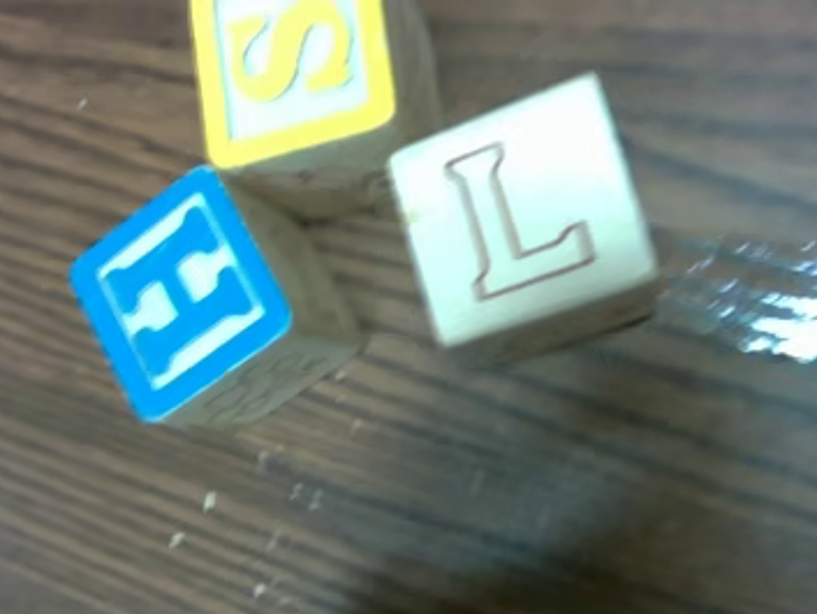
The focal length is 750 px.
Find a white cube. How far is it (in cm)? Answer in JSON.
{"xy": [517, 195], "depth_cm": 10.1}
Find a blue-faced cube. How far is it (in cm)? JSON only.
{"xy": [218, 313], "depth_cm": 11.3}
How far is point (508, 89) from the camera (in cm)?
13.3
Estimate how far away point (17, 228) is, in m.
0.161
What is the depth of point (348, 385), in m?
0.140
